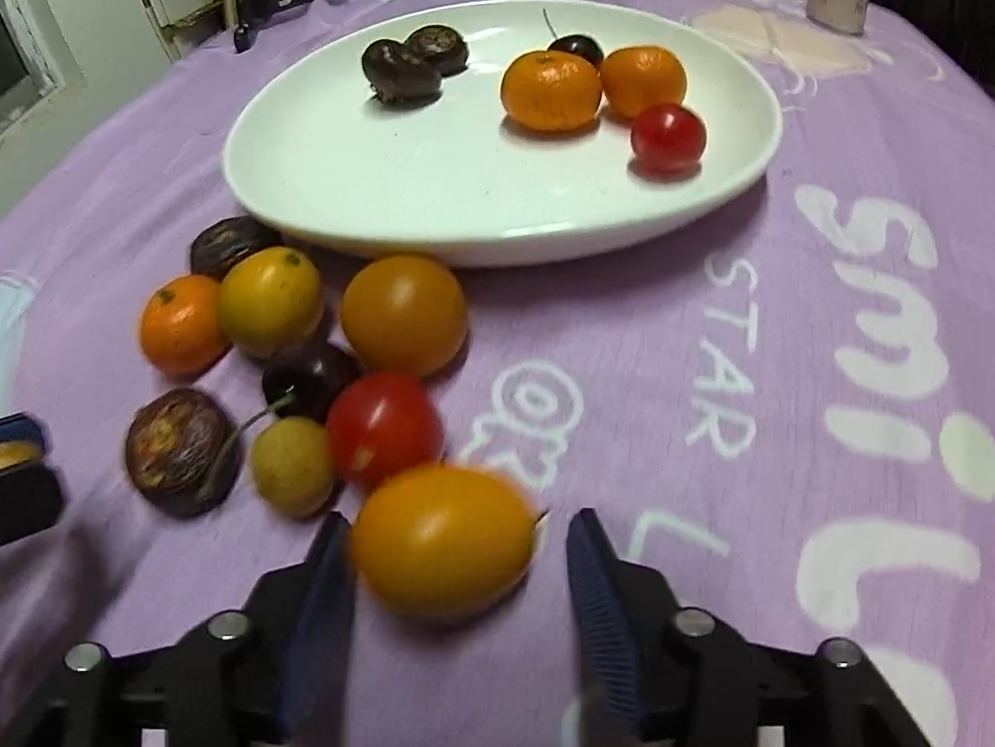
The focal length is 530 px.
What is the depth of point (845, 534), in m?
0.11
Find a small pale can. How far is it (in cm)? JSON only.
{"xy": [834, 11], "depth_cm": 30.4}
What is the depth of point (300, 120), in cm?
24.3
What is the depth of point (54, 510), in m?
0.10
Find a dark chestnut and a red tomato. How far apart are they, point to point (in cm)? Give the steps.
Dark chestnut: pixel (393, 69), depth ≈ 22.7 cm
Red tomato: pixel (383, 424), depth ≈ 12.1 cm
Gap across the image ≈ 17.0 cm
Depth gap = 22.7 - 12.1 = 10.6 cm
Total distance = sqrt(gap across the image^2 + depth gap^2) = sqrt(17.0^2 + 10.6^2) = 20.0 cm
